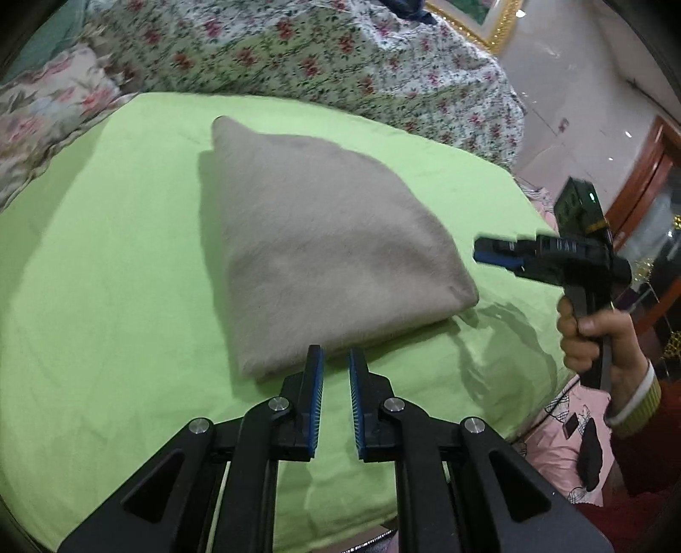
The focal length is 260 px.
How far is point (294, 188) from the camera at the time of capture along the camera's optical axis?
222 mm

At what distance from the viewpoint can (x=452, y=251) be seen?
27.2 cm

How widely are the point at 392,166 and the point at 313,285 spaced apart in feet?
1.275

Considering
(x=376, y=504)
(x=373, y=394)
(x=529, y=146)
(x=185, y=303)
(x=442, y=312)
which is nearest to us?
(x=373, y=394)

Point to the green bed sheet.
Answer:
[107, 276]

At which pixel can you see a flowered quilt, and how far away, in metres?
(340,64), 0.452 metres

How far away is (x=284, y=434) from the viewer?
0.066 m

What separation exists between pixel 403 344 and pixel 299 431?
18.4 cm

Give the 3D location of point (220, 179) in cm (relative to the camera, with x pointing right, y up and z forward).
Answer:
(-11.3, 10.5, 22.4)

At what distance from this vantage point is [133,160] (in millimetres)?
264

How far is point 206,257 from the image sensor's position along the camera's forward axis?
8.84 inches

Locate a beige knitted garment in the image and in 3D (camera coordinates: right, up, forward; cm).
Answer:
(323, 255), at (-1.0, 2.5, 20.6)

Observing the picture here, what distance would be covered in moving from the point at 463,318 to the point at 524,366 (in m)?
0.113

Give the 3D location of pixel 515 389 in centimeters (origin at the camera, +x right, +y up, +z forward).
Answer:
(21.0, -12.0, 23.9)

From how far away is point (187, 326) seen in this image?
18.0cm

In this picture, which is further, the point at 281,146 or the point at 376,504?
the point at 281,146

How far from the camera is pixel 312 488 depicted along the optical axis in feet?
0.455

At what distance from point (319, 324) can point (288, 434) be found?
11.9cm

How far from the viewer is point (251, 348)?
162mm

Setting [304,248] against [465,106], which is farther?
[465,106]

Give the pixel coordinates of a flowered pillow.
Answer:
(47,115)
